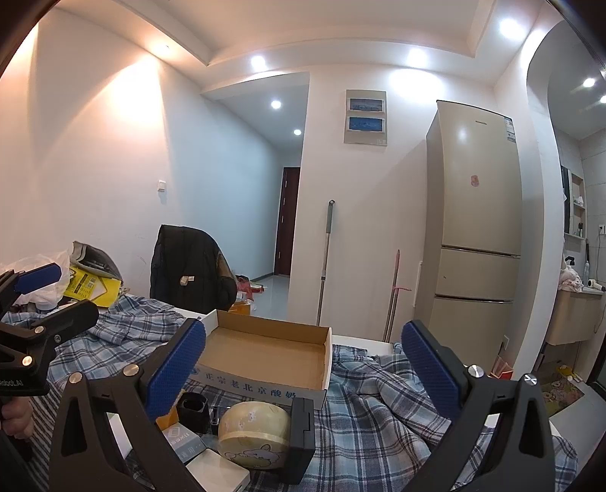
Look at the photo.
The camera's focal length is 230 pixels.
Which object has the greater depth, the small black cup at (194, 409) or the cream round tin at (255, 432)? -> small black cup
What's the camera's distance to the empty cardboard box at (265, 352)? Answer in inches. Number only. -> 14.9
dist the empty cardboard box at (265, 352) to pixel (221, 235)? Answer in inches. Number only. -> 107.0
